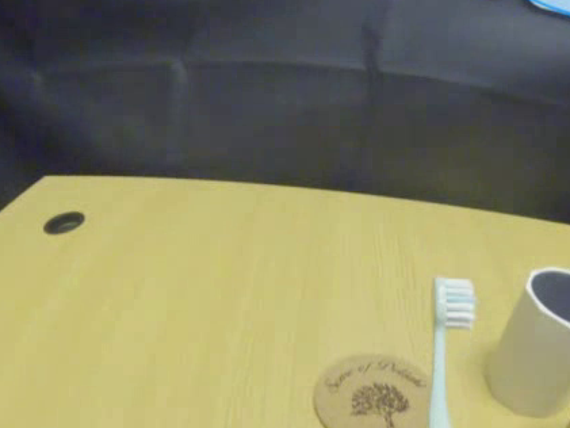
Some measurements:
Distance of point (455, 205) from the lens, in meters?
Roughly 0.737 m.
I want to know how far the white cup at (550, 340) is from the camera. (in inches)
It's roughly 9.9 in from the lens.
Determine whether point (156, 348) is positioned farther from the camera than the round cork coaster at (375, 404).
Yes
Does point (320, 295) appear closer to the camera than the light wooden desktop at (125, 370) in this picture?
No
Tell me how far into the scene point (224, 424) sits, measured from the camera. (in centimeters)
29.0 cm or so.
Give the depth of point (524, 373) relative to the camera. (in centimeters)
About 27.2 cm.
